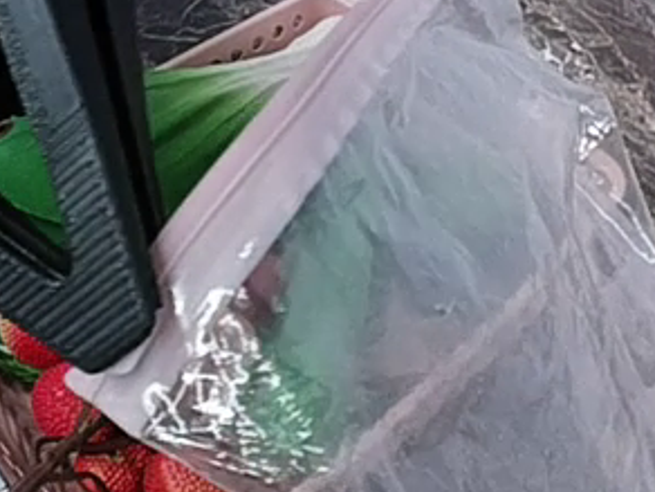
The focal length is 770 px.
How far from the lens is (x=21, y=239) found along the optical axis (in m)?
0.122

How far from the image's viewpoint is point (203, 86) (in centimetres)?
32.9

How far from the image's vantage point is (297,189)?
143 mm

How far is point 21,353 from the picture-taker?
303mm

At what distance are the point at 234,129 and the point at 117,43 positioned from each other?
0.655 ft

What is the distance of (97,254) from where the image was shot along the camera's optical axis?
114 millimetres

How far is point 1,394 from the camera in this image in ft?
1.128

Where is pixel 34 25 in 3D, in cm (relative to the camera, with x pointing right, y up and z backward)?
(-4.4, 3.3, -10.6)

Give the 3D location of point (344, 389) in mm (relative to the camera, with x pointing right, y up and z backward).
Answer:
(4, -27, -144)

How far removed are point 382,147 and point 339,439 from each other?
0.068 meters

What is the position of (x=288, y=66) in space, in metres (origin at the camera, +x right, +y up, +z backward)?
(-0.018, 0.086, -0.363)

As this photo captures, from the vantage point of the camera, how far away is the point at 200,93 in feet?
1.067

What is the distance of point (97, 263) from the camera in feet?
0.374

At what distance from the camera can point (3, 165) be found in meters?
0.263

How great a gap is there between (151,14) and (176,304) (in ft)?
1.532

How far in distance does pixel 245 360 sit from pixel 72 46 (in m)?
0.058

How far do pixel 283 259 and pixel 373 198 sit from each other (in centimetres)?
3.3

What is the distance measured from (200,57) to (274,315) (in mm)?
277
